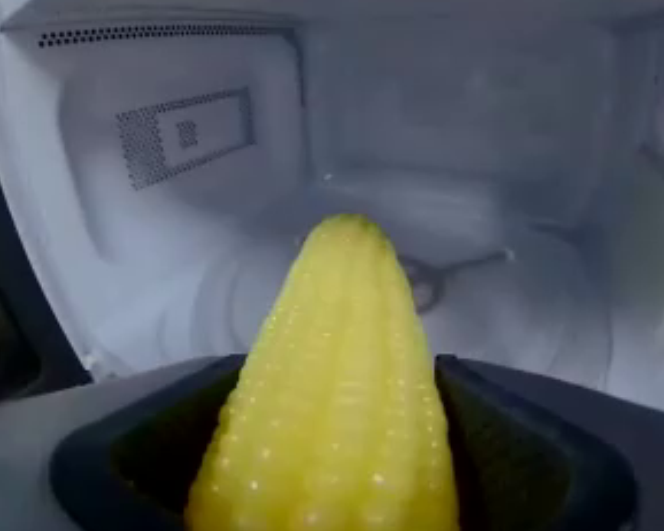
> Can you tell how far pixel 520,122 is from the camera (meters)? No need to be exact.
~0.24 m
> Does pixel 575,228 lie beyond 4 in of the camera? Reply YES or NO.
YES
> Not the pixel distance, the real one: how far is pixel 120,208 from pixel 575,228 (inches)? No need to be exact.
~13 in
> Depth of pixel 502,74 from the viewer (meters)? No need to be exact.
~0.22 m
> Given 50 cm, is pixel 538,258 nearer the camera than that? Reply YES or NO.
YES
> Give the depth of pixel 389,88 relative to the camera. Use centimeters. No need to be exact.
~27 cm
